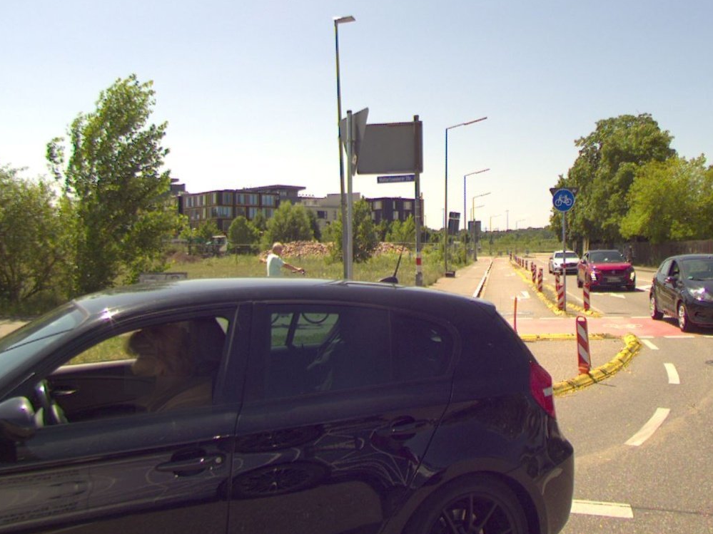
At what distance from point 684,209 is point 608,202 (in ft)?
48.1

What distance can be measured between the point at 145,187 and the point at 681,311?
541 inches

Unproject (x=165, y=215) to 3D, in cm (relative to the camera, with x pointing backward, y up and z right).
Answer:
(-1881, 131, -501)

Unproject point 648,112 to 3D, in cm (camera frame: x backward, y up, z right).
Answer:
(-7416, 1585, 3110)

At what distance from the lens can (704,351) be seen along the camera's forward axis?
10582 mm

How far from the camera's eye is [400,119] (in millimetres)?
15541

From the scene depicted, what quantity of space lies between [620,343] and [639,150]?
2148 inches

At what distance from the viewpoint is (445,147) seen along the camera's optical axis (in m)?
40.6

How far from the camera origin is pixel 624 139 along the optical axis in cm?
6303

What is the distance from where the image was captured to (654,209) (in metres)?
53.7

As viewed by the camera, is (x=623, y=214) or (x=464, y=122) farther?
(x=623, y=214)

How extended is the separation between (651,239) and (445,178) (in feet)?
104

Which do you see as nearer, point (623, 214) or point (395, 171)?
point (395, 171)

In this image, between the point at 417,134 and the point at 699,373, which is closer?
the point at 699,373

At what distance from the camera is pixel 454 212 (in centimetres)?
3895

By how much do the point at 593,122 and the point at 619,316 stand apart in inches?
2501

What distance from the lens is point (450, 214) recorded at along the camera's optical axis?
128ft

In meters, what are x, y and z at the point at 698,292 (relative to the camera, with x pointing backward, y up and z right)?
(-13.14, -0.47, 6.41)

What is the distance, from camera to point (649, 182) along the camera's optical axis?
180ft

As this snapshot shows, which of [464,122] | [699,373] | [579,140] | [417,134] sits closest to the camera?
[699,373]

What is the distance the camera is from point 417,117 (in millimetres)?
15430

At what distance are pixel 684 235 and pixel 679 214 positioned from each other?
7.30 ft

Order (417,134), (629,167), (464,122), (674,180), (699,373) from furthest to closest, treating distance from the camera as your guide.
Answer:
(629,167) → (674,180) → (464,122) → (417,134) → (699,373)
